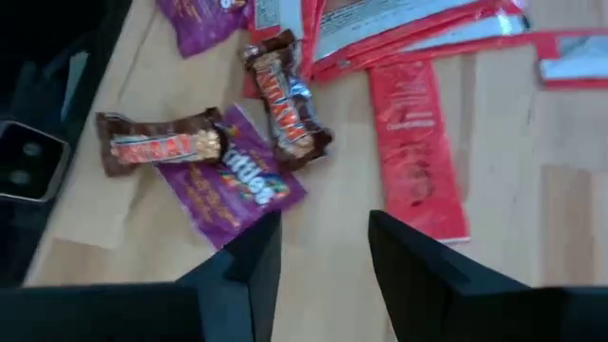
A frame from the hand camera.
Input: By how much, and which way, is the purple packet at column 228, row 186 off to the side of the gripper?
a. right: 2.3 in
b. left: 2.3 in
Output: b
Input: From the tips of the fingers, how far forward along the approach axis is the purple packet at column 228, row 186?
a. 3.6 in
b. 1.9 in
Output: a
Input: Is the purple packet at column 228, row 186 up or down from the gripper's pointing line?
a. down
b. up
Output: a
